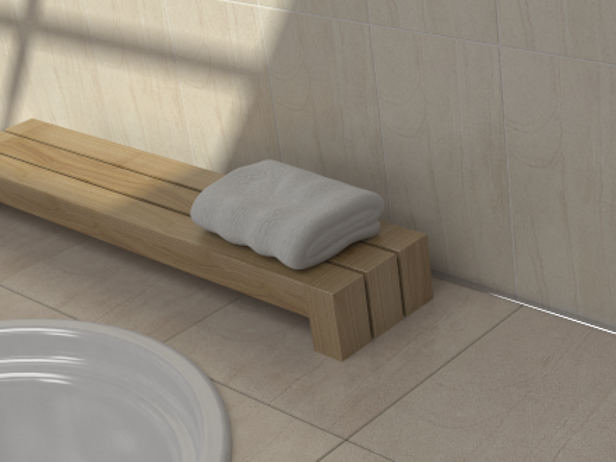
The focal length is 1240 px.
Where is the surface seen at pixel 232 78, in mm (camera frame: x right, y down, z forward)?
(-160, -327, 2672)

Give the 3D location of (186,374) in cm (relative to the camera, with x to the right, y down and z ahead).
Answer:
(-21, 25, 221)

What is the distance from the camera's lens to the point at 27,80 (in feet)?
10.8

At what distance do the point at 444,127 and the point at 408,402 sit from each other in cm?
53

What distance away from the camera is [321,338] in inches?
87.8

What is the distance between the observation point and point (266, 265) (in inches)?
89.9

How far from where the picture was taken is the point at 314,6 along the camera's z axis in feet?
7.87

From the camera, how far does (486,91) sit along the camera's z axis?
2.18 meters

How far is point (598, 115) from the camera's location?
202 cm

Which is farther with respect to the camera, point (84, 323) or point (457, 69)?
point (84, 323)

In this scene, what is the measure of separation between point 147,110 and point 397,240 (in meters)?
0.89

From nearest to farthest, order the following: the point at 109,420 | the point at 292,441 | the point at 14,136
1. the point at 292,441
2. the point at 109,420
3. the point at 14,136

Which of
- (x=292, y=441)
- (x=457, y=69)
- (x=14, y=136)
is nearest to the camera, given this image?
(x=292, y=441)

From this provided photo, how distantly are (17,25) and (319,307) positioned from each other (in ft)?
4.64

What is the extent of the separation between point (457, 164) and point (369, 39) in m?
0.29

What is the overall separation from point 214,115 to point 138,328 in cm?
58

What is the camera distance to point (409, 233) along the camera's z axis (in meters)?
2.32

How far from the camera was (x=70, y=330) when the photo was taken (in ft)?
7.93

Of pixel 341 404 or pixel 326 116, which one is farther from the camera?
pixel 326 116

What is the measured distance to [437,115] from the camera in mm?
2284

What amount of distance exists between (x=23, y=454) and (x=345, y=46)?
3.34 feet

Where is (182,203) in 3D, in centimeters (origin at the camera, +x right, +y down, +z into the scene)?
(-26, -6, 258)

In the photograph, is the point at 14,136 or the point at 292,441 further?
the point at 14,136
